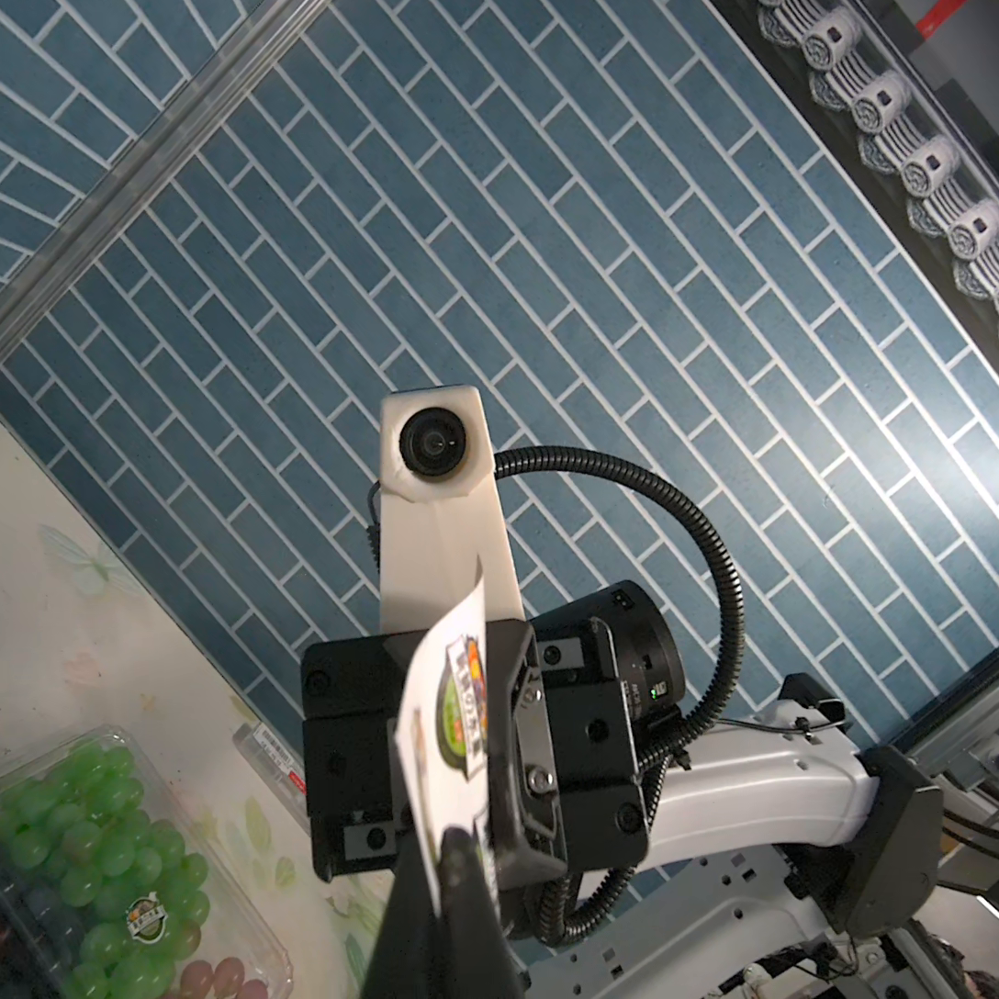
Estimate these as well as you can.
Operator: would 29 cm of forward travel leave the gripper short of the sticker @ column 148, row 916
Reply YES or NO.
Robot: NO
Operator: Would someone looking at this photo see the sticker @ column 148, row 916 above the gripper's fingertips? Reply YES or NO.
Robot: NO
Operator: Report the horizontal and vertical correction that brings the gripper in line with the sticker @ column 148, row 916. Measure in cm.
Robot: left by 14.2 cm / down by 22.6 cm
